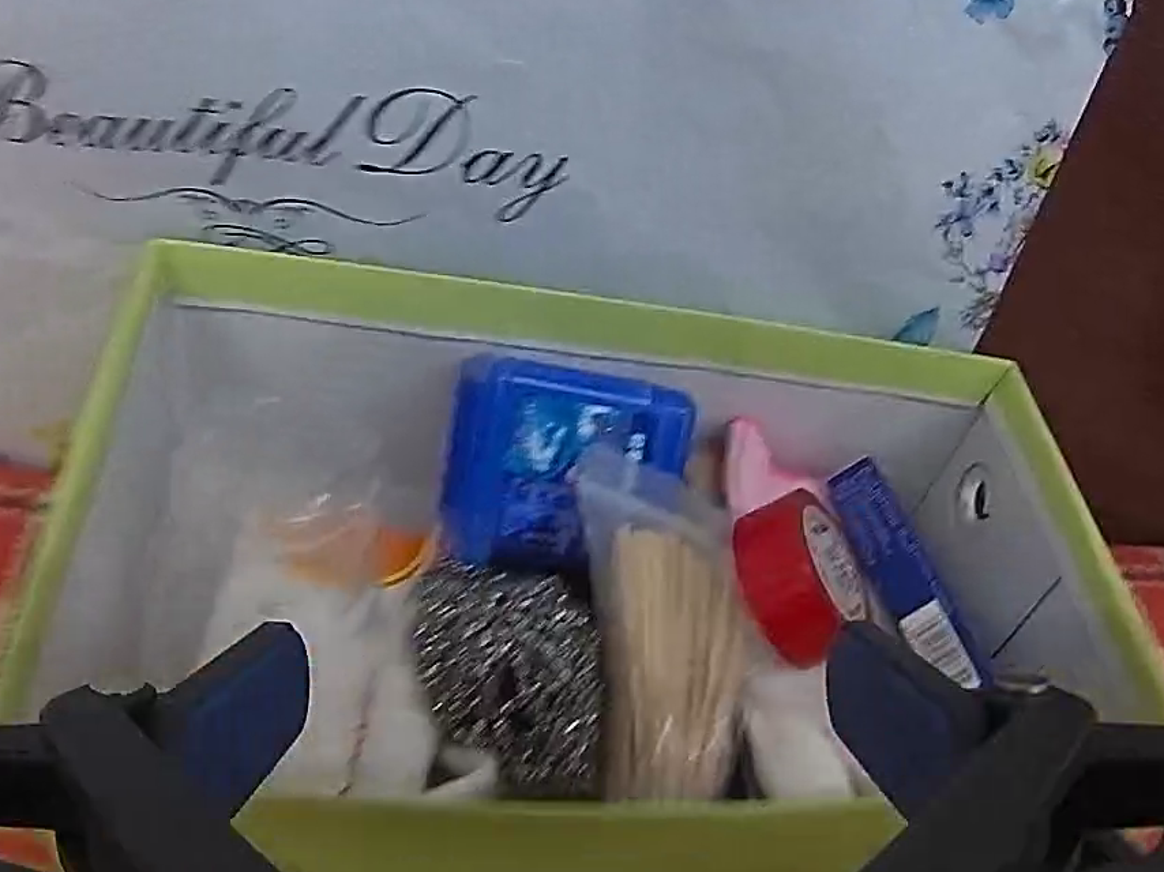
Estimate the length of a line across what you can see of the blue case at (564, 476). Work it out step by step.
Actual size ≈ 5.1 cm
Opposite edges: (548, 568), (583, 370)
Size in pixels = √((583 − 548)² + (568 − 370)²) = 201 px
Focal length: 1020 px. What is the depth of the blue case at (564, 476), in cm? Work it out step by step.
Depth = focal length × actual size ÷ size in pixels = 1020 × 5.1 ÷ 201 = 25.9 cm
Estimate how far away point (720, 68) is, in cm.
25.6
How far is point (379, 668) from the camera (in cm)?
26.1
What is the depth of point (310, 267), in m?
0.28
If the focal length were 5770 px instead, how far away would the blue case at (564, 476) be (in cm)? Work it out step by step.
Depth = focal length × actual size ÷ size in pixels = 5770 × 5.1 ÷ 201 = 146.4 cm
